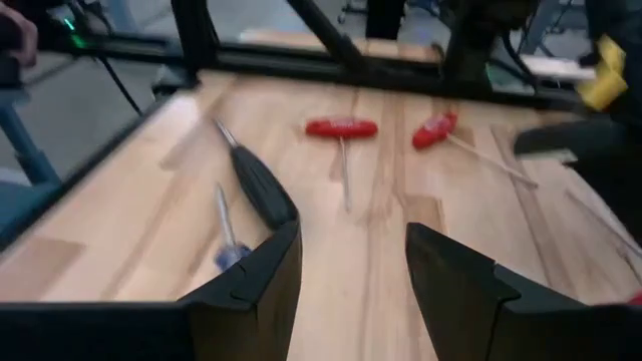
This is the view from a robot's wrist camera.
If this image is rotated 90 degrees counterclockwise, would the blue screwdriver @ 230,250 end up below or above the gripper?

Below.

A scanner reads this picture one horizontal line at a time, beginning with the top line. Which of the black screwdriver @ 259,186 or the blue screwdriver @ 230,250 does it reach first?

The black screwdriver.

